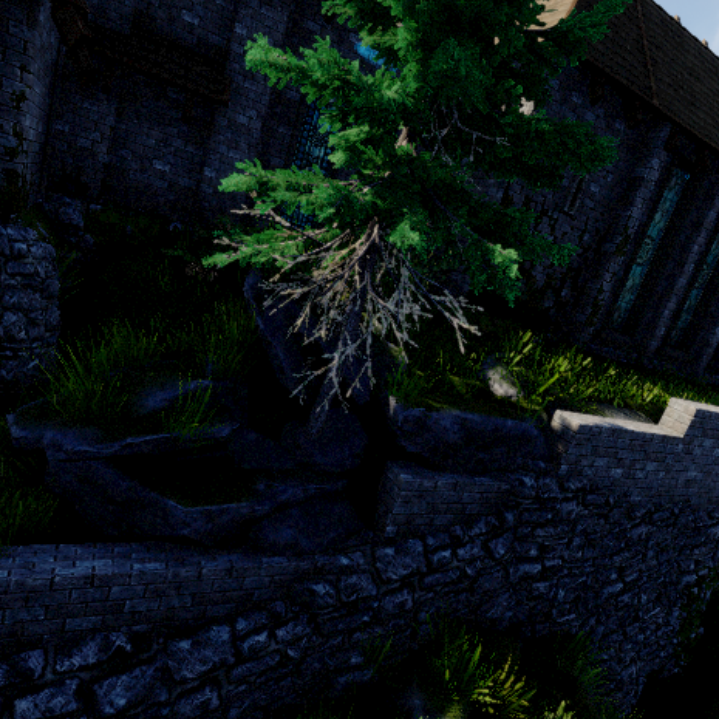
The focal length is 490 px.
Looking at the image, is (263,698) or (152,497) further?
(263,698)

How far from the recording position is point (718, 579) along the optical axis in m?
11.6

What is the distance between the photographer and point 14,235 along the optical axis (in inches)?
294

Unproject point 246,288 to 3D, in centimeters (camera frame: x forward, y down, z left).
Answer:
(742, -107, 170)

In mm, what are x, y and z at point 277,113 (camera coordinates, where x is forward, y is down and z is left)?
(11511, -5717, 1914)

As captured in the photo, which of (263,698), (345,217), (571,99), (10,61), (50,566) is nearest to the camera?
(345,217)

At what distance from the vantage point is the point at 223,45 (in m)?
10.6

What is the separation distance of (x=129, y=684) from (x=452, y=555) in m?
4.37

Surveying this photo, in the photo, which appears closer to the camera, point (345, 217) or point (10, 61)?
point (345, 217)

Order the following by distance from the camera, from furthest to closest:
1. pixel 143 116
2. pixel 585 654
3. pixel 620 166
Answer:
pixel 620 166, pixel 143 116, pixel 585 654

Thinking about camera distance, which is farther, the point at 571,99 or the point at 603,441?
the point at 571,99

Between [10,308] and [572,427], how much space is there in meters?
8.99

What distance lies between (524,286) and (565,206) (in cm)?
211

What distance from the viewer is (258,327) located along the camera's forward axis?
280 inches

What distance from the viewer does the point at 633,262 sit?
530 inches

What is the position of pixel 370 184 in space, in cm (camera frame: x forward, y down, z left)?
(531, -187, -11)

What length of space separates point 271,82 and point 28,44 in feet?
15.3

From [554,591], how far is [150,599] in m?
6.59

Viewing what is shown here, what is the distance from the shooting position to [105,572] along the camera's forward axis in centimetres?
529

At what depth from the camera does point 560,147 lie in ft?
17.9

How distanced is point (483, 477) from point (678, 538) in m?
5.90

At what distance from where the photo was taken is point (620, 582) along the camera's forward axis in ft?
31.5

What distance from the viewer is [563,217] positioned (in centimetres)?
1231
